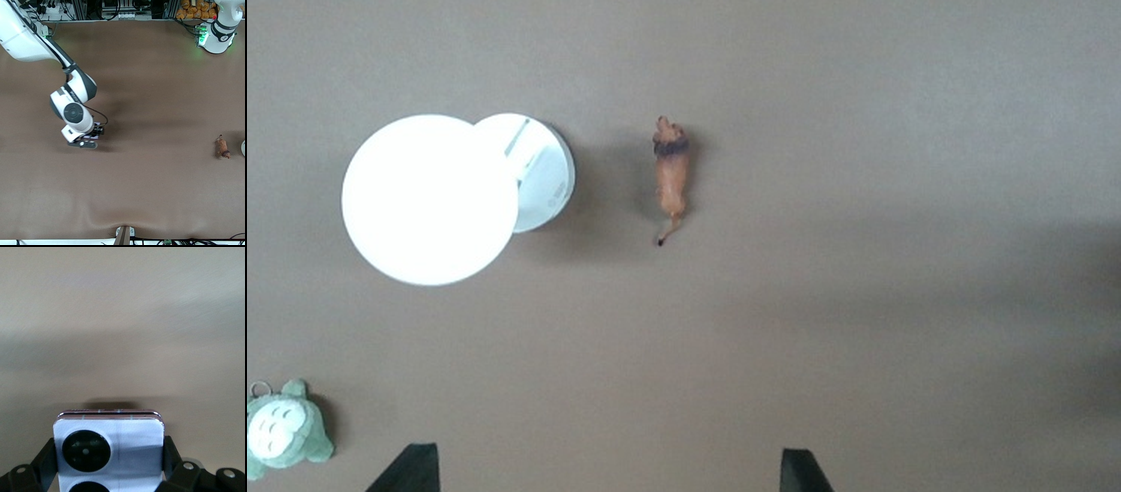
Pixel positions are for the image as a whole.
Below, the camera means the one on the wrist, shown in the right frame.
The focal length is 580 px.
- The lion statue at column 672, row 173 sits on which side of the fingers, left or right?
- Right.
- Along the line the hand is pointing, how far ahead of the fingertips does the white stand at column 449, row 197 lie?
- 24.1 cm.
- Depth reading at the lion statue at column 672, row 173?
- 54.8 cm.
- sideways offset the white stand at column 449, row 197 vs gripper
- Left by 12.5 cm.
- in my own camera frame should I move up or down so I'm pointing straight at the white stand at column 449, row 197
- Up.
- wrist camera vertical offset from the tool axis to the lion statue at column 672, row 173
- Up by 11.2 cm.
